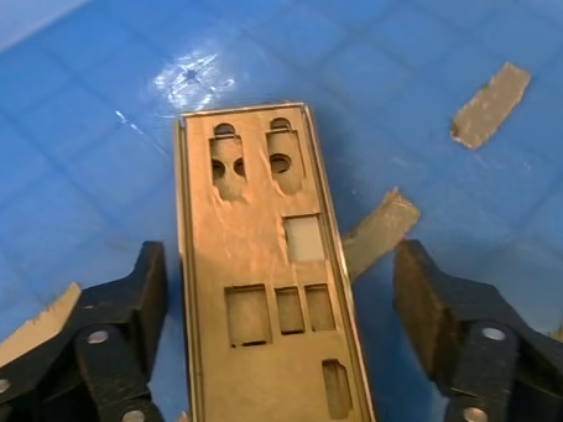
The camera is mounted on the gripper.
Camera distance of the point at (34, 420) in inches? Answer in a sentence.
It's roughly 3.8 inches from the lens.
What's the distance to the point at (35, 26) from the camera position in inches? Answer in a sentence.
Its depth is about 8.4 inches.
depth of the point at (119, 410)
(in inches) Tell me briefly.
Approximately 3.5 inches.
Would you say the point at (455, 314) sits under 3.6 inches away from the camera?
Nope
